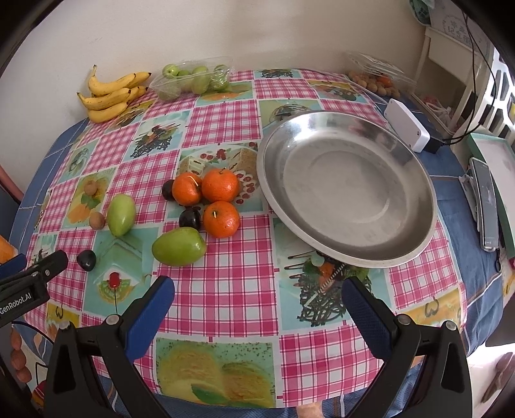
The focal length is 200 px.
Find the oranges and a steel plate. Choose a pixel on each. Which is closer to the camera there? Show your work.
Oranges: at (220, 185), depth ~ 18.9 cm
Steel plate: at (348, 190), depth ~ 21.7 cm
Comparison: 18.9 < 21.7
Answer: oranges
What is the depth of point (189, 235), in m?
0.168
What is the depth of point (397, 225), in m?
0.190
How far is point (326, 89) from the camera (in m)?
0.335
